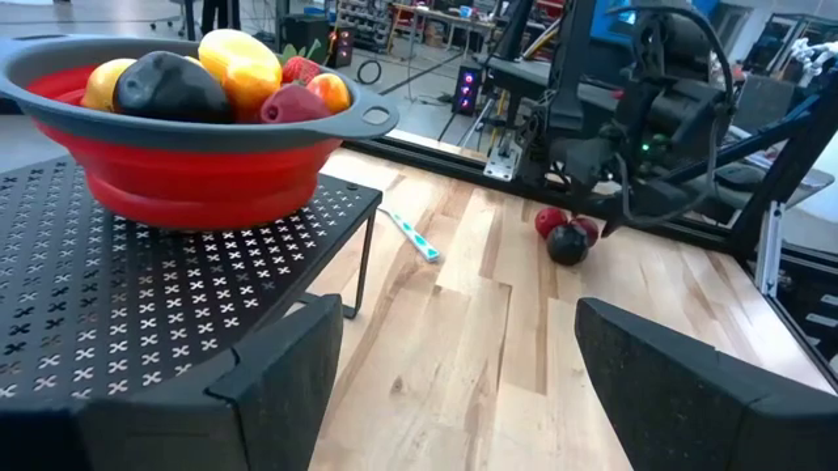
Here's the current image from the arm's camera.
Operator: Which way in the image would the little orange fruit at (327, 85) need to slide to cover the dark fruit at (170, 90), right or left?
[a] left
[b] right
Robot: [a]
Operator: Starting from the middle of the photo, should the arm slide left or right to avoid the dark fruit at (170, 90)?
[a] left
[b] right
Robot: [b]
Operator: From the camera's view, does the little orange fruit at (327, 85) add to the count of things on the gripper's left side?
[a] no
[b] yes
Robot: [b]
